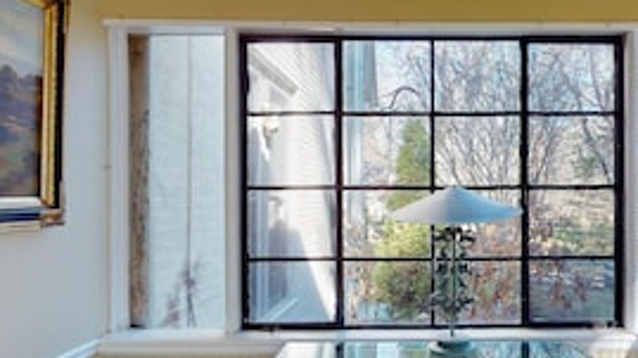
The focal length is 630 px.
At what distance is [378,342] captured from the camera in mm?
2970

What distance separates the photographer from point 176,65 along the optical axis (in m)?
3.46

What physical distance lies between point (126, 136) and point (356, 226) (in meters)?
1.22

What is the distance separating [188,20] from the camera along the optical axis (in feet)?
11.0

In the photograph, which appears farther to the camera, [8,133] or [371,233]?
[371,233]

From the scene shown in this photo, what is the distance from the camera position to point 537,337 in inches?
118

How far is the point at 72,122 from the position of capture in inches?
121

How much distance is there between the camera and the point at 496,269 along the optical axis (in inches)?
123

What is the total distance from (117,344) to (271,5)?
1806 millimetres

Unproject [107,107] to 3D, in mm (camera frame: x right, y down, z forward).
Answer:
(-993, -318, 3357)

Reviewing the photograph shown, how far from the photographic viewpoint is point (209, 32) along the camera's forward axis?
11.2 ft

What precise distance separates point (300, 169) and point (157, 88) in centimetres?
82

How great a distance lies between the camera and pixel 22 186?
8.67 feet

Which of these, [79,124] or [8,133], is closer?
[8,133]

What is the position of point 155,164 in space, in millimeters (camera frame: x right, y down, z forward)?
(-795, -47, 3396)

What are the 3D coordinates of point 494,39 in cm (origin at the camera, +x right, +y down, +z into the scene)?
(92, -70, 326)

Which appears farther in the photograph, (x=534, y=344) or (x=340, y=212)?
(x=340, y=212)

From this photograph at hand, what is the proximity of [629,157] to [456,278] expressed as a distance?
112 centimetres

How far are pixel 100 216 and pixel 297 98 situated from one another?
113cm

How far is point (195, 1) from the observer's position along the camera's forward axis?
10.9ft

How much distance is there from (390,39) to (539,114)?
2.81 ft
